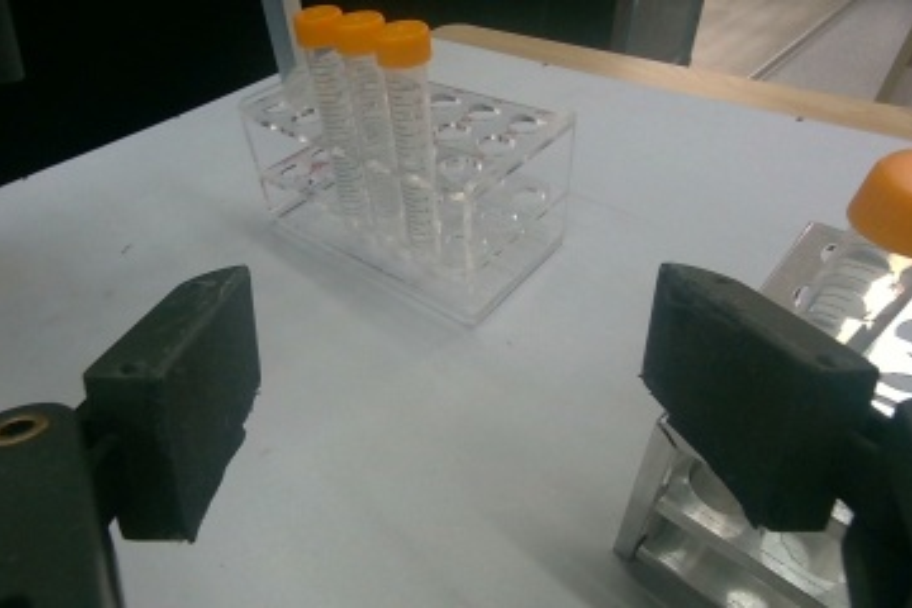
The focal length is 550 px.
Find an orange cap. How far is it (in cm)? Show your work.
Position in the image: (900, 209)
Endpoints: (899, 153), (899, 252)
Apparent size = 252 − 153 = 99 px
Real size ≈ 1.9 cm
Depth = focal length × real size / apparent size = 550 × 1.9 / 99 = 10.6 cm
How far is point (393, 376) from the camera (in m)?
0.240
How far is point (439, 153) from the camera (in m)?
0.238
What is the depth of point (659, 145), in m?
0.359
